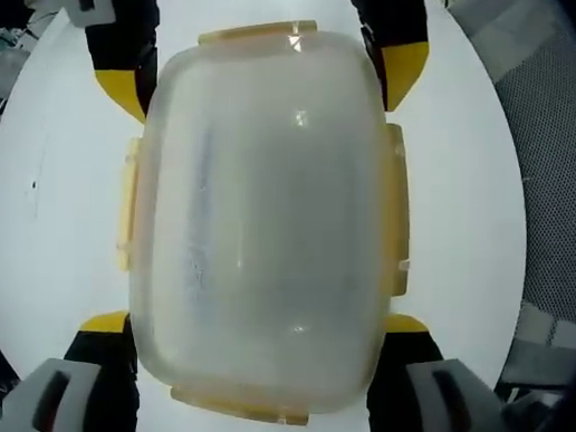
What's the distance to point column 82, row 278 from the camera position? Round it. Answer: approx. 17 centimeters
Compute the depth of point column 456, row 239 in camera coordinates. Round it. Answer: approx. 14 centimeters
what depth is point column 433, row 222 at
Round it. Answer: approx. 14 centimeters
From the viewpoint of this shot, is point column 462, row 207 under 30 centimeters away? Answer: yep
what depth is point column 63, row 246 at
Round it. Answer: approx. 17 centimeters
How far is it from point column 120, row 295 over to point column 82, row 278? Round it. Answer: approx. 6 centimeters
